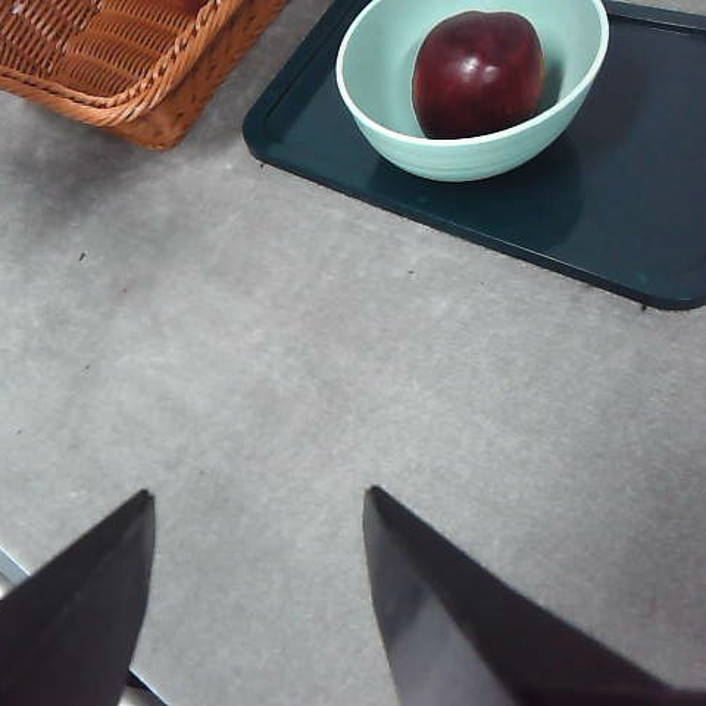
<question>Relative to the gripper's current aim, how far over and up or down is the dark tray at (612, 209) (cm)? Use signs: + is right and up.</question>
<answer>(+16.7, +2.1)</answer>
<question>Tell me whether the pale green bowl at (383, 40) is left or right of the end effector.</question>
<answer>right</answer>
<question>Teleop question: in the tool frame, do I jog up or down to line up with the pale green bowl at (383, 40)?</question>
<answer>up</answer>
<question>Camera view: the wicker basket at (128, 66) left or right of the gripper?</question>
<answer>left</answer>
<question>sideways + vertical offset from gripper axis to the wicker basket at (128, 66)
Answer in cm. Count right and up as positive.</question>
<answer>(-8.7, +8.9)</answer>
